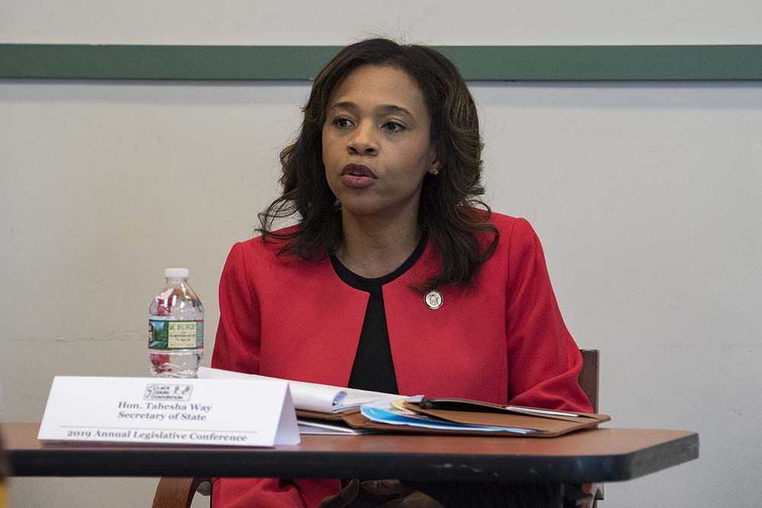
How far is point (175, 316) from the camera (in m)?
6.364
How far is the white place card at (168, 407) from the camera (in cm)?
595.7
